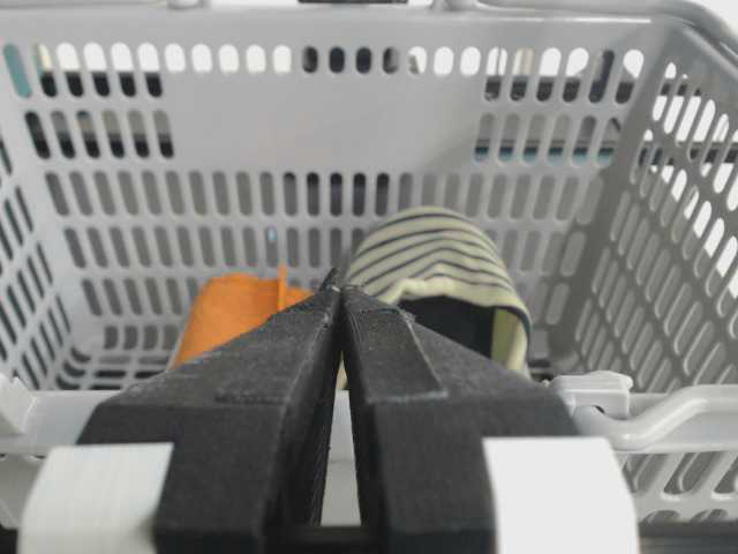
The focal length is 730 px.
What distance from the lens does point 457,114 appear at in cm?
39.9

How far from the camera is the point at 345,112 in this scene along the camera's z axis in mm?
393

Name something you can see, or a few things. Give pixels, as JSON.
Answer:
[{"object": "cloth", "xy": [230, 312]}, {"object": "slipper", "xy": [444, 283]}]

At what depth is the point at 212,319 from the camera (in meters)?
0.411

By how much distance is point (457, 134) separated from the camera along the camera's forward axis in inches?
16.01

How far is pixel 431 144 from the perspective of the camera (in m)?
0.410

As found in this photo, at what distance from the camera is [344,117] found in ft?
1.294
